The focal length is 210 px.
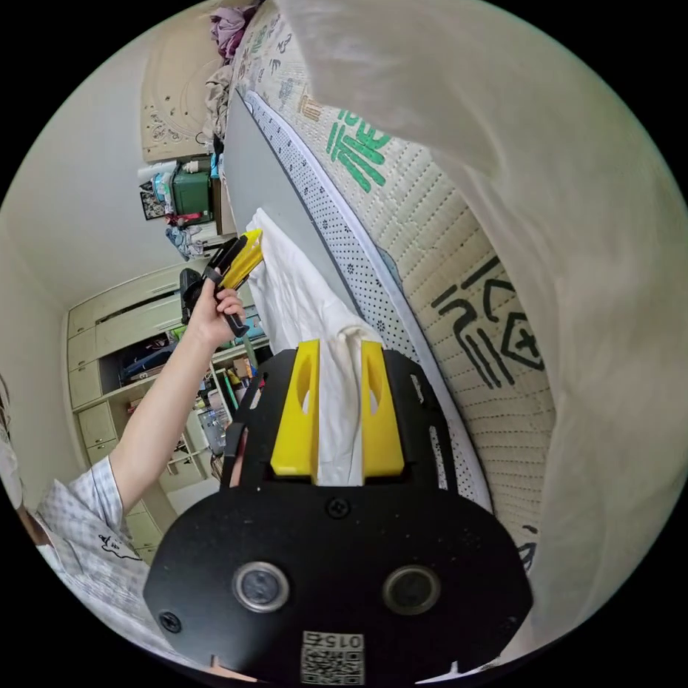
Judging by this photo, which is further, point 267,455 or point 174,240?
point 174,240

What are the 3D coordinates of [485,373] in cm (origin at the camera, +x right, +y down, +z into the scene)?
(8.9, 1.8, 11.2)

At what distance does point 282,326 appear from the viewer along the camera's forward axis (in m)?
0.391

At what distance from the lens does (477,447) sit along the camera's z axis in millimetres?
125

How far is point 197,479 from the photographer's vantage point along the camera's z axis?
1848 mm

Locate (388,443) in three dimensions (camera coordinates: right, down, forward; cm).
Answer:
(1.5, 3.4, 6.6)

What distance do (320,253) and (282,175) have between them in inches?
6.30

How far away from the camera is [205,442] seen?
203.0 cm

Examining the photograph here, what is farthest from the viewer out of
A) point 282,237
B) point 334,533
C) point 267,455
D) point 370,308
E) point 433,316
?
point 282,237

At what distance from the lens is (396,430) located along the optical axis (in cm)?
7.0

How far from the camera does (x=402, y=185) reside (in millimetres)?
118

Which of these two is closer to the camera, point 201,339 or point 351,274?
point 351,274

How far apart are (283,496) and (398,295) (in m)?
0.146

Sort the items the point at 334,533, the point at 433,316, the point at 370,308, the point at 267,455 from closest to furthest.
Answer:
the point at 334,533
the point at 267,455
the point at 433,316
the point at 370,308

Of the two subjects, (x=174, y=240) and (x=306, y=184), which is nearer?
(x=306, y=184)

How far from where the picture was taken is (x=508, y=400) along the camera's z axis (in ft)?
0.330

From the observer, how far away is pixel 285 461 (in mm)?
59

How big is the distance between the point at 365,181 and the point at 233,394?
7.969ft

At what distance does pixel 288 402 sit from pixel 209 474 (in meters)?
3.002

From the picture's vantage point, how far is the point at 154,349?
1771 millimetres

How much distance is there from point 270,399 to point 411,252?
130 mm

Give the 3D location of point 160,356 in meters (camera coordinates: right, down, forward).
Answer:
(-1.992, 0.135, 1.720)
